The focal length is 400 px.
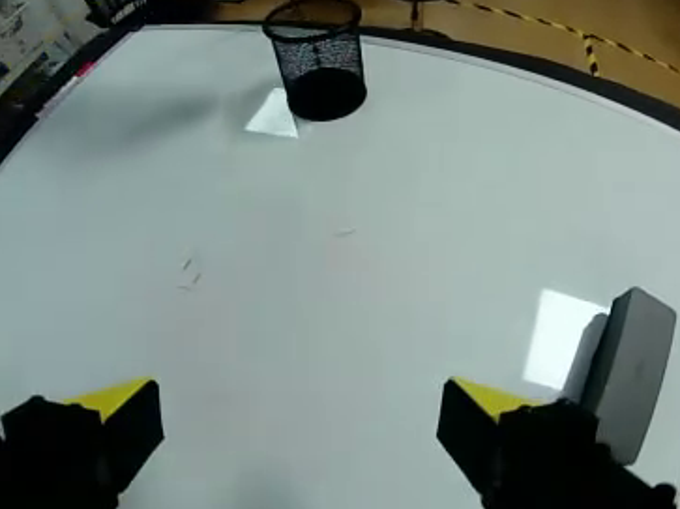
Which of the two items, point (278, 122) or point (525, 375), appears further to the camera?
point (278, 122)

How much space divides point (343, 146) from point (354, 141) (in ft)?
0.04

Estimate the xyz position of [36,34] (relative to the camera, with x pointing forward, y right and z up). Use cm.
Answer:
(124.5, -142.1, 106.3)

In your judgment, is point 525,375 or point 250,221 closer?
point 525,375

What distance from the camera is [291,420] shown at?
0.781 feet

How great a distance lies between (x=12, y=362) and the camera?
0.27 m

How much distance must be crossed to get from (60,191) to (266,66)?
0.29 metres

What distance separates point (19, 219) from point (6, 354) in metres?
0.18

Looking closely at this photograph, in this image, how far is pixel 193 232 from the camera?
31.8cm

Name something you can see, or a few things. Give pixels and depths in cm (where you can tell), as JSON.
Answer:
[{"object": "grey eraser", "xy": [626, 369]}, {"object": "cup", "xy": [315, 58], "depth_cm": 30.8}]

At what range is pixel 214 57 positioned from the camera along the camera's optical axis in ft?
1.49

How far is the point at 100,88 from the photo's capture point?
468 millimetres

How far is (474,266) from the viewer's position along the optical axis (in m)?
0.28

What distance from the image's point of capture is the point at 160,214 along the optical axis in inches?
13.10

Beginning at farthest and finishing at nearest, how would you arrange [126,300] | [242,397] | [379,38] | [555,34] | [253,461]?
[555,34] → [379,38] → [126,300] → [242,397] → [253,461]

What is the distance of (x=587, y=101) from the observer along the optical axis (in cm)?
34.8

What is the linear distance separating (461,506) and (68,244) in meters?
0.41

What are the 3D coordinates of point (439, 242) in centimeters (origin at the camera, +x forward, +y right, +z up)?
(28.9, 7.4, 0.9)
